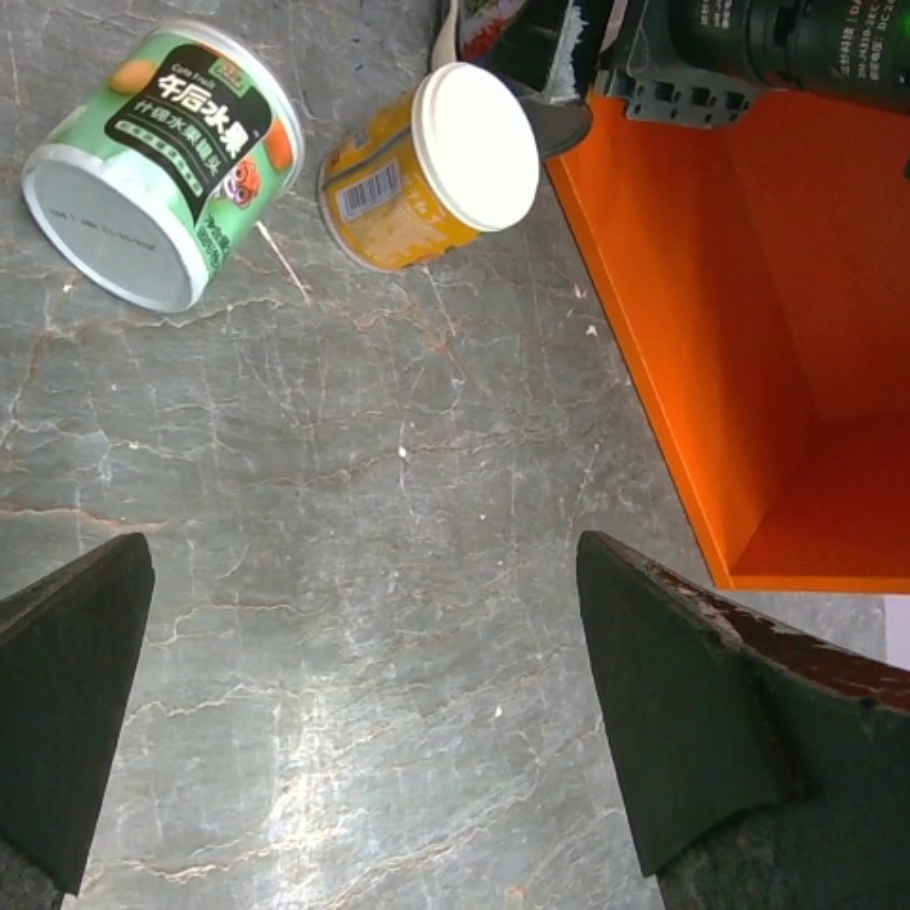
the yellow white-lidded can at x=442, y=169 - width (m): 0.060
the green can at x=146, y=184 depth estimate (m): 0.210
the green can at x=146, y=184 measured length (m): 0.093
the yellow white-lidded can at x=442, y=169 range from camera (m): 0.280
